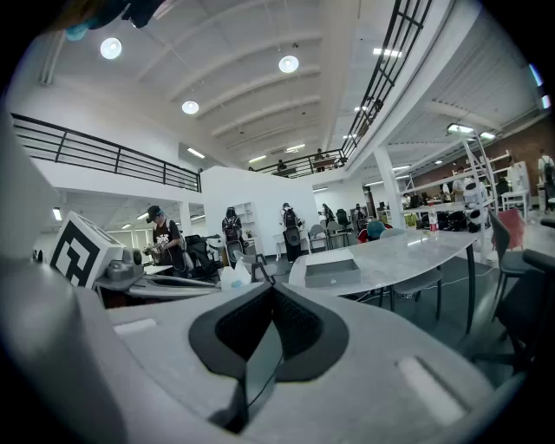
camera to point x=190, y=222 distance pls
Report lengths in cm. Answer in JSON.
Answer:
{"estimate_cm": 389.2}
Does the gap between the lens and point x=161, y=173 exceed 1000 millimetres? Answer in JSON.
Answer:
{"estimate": true}
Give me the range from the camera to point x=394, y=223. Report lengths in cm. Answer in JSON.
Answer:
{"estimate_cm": 260.2}
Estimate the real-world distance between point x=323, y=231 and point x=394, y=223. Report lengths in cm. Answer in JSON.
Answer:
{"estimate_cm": 186.5}
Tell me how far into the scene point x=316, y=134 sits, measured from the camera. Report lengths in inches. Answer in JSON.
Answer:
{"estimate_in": 272.0}
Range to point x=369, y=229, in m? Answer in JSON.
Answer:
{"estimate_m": 1.290}
